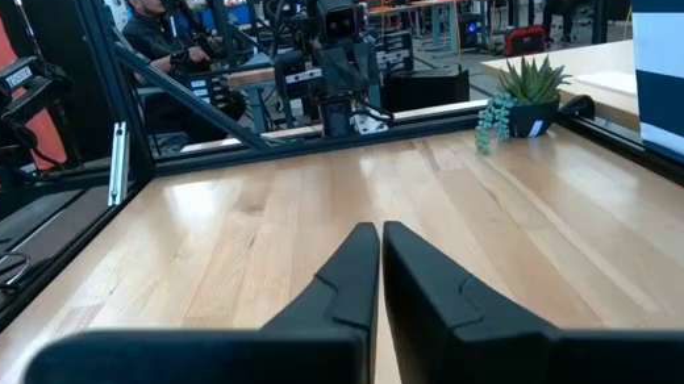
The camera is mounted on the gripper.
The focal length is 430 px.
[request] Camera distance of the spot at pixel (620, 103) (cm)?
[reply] 68.3 cm
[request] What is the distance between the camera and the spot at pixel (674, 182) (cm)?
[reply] 48.0 cm
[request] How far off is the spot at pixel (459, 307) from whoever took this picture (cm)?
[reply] 6.4 cm
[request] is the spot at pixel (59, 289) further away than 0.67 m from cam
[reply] nope
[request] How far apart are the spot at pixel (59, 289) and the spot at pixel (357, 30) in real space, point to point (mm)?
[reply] 472 mm
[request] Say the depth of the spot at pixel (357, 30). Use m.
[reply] 0.562 m
